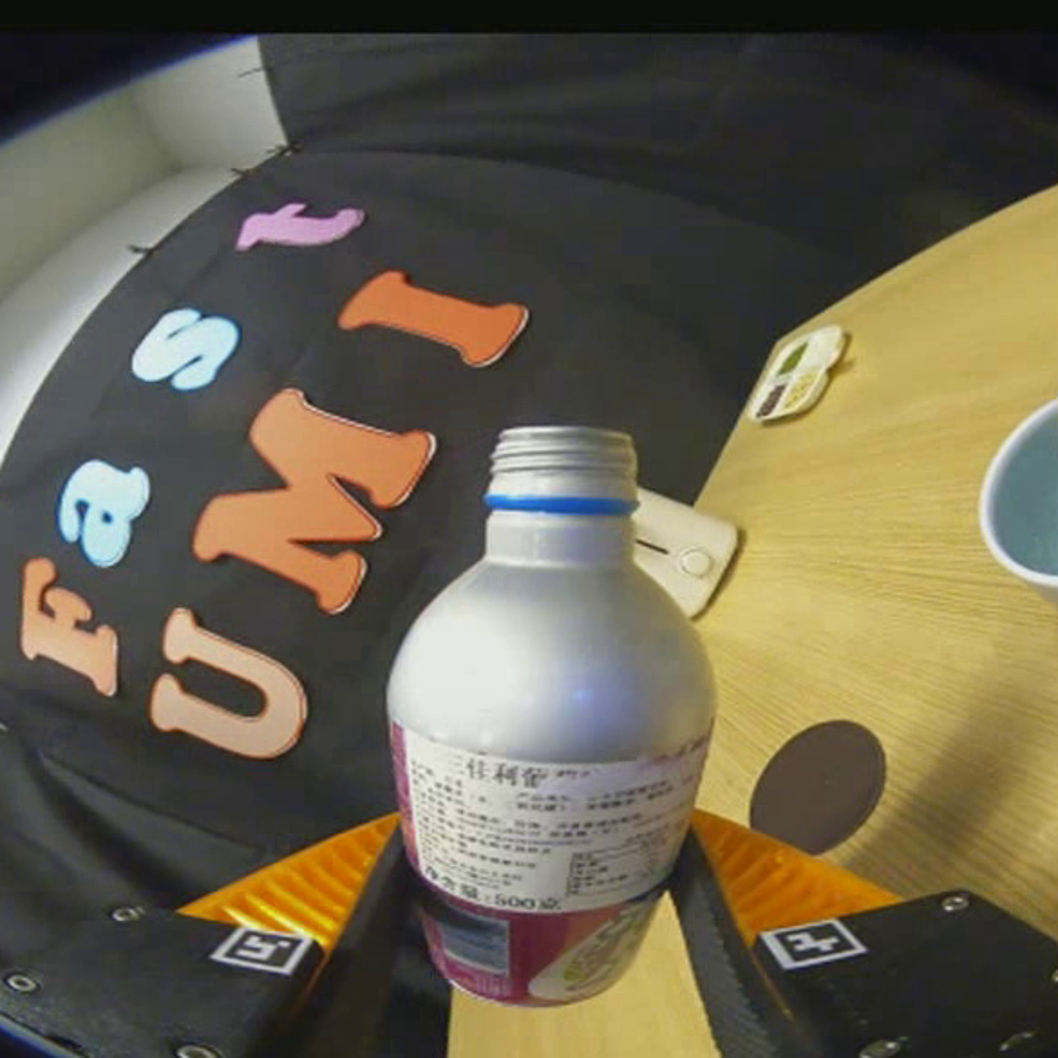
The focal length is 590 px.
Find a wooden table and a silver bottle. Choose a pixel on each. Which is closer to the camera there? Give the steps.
Wooden table: pixel (977, 789), depth ≈ 20.9 cm
Silver bottle: pixel (550, 697), depth ≈ 9.3 cm
Depths: 9.3 < 20.9
Closer to the camera: silver bottle
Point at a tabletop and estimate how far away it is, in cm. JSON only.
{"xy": [941, 697], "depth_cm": 25.6}
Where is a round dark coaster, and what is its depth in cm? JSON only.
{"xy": [818, 785], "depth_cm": 31.4}
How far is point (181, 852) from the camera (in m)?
1.057
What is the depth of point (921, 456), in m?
0.328
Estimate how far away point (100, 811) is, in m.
1.044
